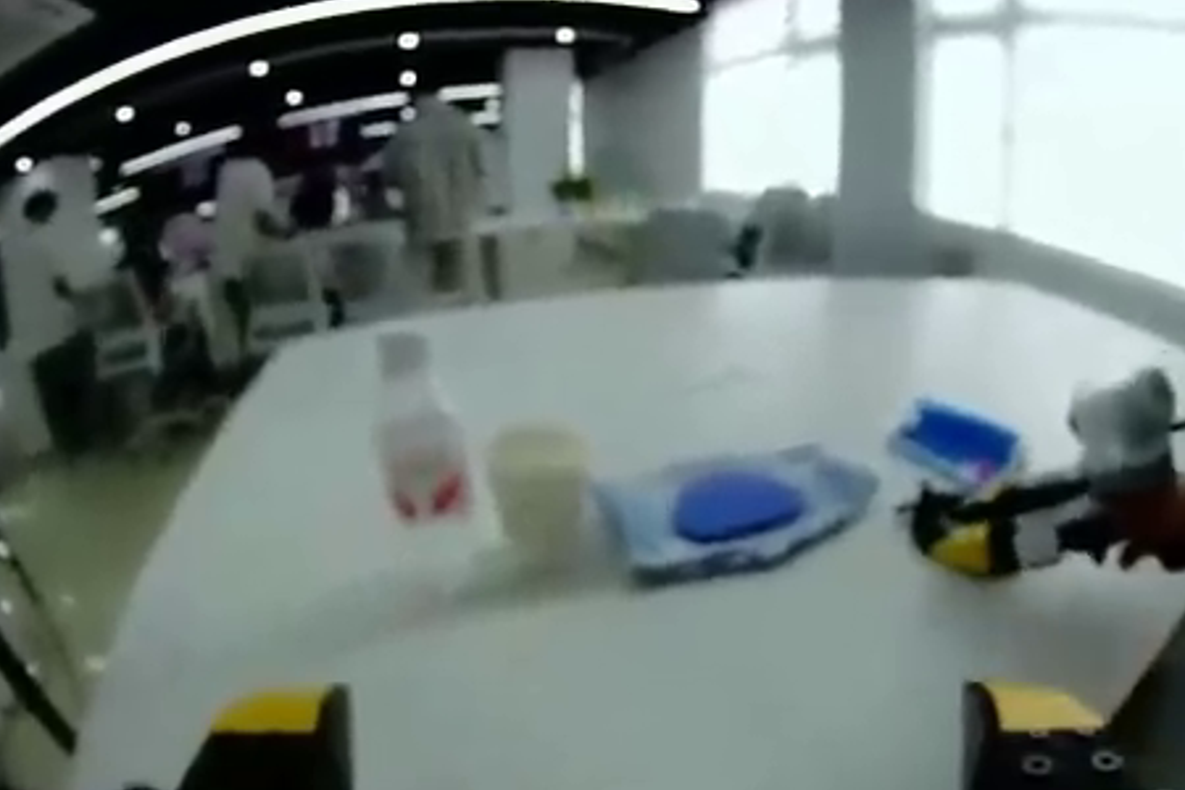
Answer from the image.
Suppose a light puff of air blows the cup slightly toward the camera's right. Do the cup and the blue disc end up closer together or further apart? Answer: Closer together.
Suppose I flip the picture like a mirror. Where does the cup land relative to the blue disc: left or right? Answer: Right.
